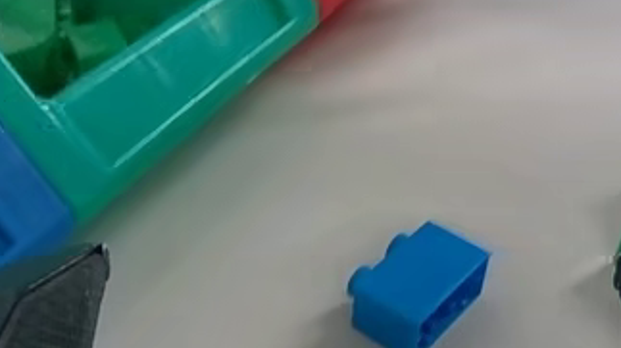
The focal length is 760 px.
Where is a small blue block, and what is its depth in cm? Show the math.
Pixel: (412, 297)
Edge pixels: (367, 335), (463, 239)
Size in the image = √((463 − 367)² + (335 − 239)²) = 136 px
True size ≈ 3.5 cm
Depth = focal length × true size ÷ size in the image = 760 × 3.5 ÷ 136 = 19.6 cm
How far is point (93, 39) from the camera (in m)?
0.233
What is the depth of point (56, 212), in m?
0.173
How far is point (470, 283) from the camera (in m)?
0.187
